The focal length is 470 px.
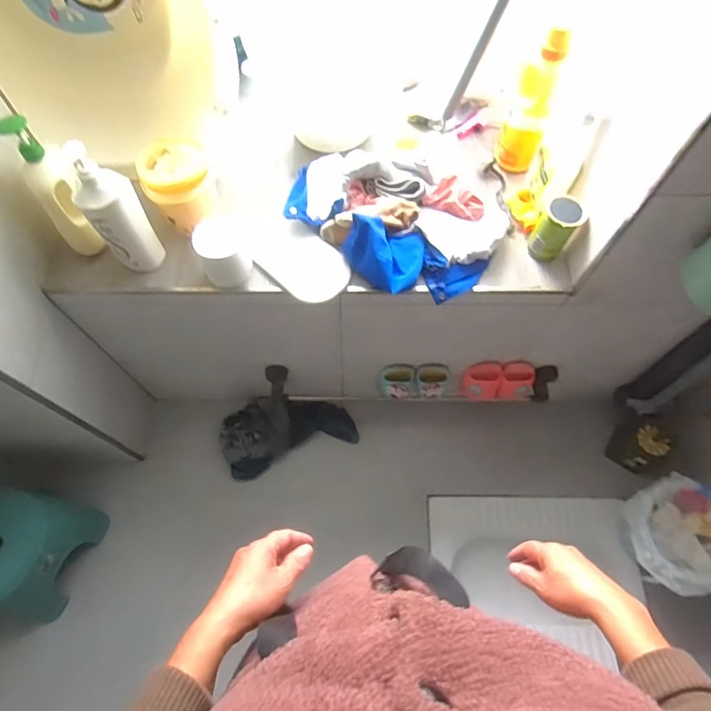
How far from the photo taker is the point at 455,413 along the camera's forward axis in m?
1.43

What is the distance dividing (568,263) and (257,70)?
923mm

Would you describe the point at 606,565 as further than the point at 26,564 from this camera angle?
Yes

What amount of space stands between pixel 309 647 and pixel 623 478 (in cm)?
142.7

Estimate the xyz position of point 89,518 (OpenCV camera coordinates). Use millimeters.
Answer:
(-766, 468, 1332)

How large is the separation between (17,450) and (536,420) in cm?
150.5

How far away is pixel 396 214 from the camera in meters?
0.94

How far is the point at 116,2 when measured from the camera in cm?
95.1

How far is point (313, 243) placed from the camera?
961 millimetres

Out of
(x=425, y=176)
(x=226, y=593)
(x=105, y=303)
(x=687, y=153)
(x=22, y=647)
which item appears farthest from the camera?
(x=22, y=647)

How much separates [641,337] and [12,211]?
144.4cm

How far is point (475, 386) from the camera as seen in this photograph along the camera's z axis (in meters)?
1.28

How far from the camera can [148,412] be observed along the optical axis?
1.44m

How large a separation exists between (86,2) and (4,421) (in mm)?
1076

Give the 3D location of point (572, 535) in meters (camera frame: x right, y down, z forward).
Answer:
(0.632, 0.524, 1.391)

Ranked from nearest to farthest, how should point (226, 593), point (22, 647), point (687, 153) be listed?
point (226, 593), point (687, 153), point (22, 647)

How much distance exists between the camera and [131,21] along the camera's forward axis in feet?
3.22

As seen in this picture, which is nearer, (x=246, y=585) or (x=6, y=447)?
(x=246, y=585)

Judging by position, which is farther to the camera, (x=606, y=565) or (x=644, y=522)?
(x=606, y=565)

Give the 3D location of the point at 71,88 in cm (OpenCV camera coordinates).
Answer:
(-62.5, -58.7, 101.9)

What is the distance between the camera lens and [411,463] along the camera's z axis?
1487 millimetres

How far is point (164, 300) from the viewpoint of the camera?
1.20 meters

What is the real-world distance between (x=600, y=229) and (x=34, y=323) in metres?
1.10
